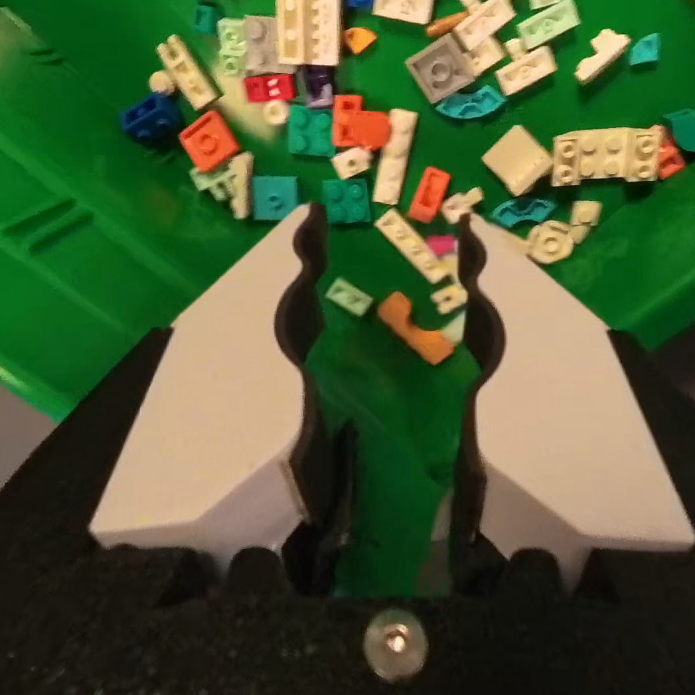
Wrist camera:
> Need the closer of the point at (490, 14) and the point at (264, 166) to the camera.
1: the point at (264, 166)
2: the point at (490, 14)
2
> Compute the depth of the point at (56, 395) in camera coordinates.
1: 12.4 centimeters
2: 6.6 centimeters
1
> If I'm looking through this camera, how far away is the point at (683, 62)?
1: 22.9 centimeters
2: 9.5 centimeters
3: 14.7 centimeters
3
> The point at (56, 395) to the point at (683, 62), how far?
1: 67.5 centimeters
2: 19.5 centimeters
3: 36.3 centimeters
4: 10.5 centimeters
2
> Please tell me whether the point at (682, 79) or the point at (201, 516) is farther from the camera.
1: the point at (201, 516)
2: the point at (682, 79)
2
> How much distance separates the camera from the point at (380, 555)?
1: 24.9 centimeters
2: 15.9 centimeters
2
